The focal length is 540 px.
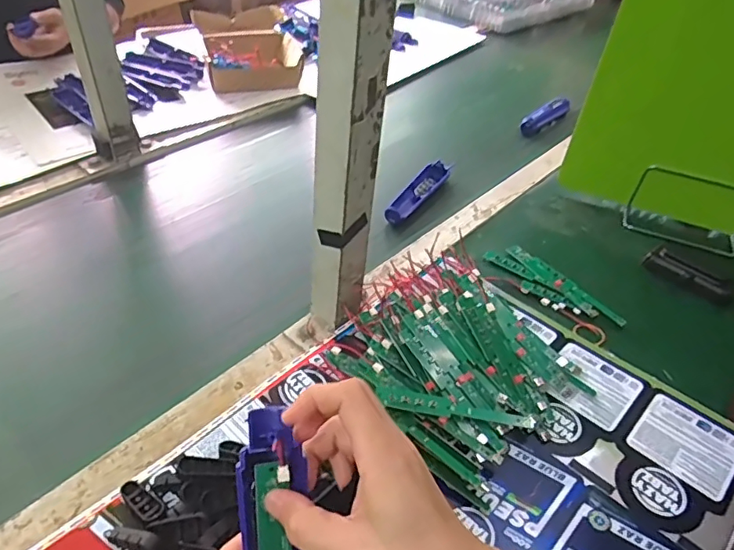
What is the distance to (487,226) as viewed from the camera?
750 mm

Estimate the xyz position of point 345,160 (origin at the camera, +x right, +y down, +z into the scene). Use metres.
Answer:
(-0.019, -0.094, 0.448)

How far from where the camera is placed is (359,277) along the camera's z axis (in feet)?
1.841

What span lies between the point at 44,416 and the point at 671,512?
58.2cm

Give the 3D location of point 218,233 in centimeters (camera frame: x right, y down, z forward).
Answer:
(-19.8, -5.5, 71.0)

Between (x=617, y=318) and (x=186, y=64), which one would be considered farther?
(x=186, y=64)

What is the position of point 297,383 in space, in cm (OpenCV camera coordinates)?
(-6.8, 10.6, 51.6)

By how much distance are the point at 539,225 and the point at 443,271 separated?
23.5 centimetres

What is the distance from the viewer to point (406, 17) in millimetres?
1494

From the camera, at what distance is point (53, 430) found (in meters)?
0.516

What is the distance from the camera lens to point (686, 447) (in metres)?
0.494

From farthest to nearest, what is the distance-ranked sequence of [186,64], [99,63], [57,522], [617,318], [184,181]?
[186,64] → [184,181] → [99,63] → [617,318] → [57,522]

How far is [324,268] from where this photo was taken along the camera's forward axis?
541mm

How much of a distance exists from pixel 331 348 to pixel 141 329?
242 millimetres

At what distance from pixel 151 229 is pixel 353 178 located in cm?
38.7

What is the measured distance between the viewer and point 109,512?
0.408 meters

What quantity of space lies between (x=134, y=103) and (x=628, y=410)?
87.5cm

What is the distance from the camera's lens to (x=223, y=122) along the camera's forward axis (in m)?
0.936

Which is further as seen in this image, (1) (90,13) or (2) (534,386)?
(1) (90,13)

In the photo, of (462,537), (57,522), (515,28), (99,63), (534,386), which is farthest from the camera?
(515,28)

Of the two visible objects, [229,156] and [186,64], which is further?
[186,64]

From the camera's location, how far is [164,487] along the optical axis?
424 mm

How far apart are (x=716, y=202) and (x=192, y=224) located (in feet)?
2.459
